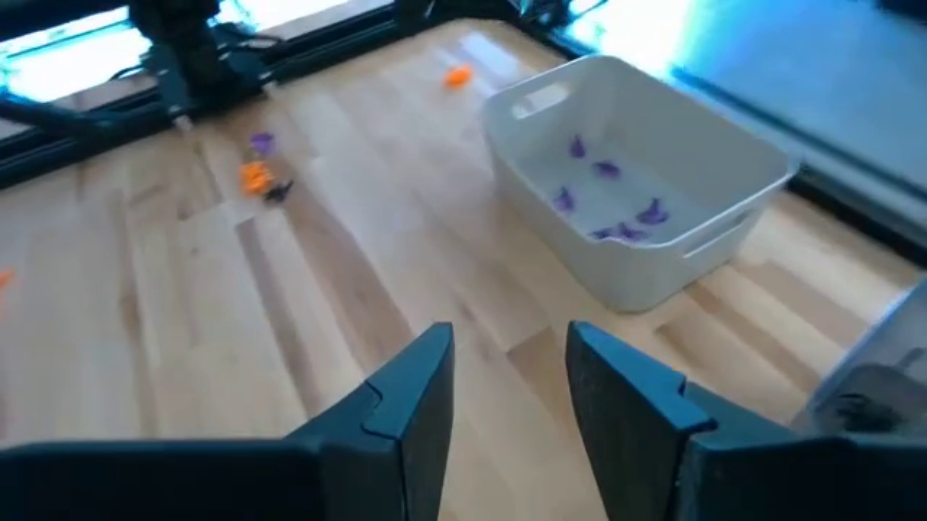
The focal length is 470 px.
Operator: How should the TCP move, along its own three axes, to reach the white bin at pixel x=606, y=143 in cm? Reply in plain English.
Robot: Head 11.3 centimeters to the right, 0.3 centimeters up and 35.2 centimeters forward.
